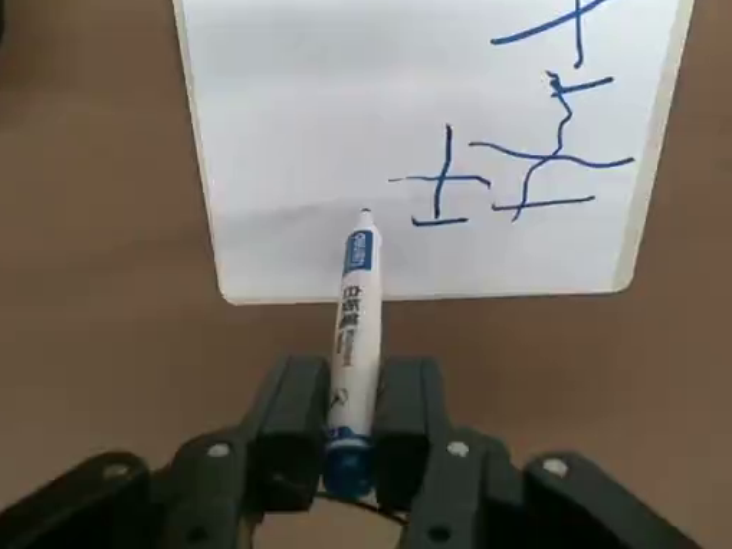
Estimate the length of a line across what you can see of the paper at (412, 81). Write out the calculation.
Physical span ≈ 21.9 cm
Edge pixels: (187, 81), (673, 81)
Span in pixels = 673 - 187 = 486 px
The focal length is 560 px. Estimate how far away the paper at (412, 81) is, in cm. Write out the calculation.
Depth = focal length × physical span / span in pixels = 560 × 21.9 / 486 = 25.2 cm
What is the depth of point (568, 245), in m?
0.291
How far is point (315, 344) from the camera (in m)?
0.313
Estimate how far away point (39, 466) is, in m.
0.347
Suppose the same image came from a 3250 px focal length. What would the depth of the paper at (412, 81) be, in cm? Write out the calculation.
Depth = focal length × physical span / span in pixels = 3250 × 21.9 / 486 = 146.5 cm
